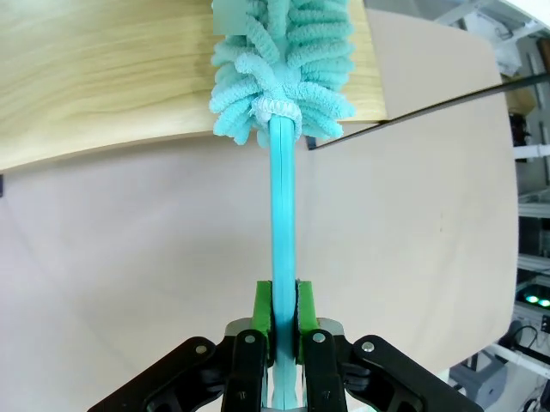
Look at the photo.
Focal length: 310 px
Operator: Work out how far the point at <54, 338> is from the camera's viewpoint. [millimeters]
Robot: About 300 millimeters.
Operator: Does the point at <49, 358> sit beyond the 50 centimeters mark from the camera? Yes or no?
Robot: No.
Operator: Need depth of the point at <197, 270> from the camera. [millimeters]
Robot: About 342 millimeters.
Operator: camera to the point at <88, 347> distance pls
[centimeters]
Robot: About 31.2 centimeters.
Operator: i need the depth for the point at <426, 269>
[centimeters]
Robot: About 42.1 centimeters.
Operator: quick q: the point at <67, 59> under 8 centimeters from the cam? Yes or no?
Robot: No.
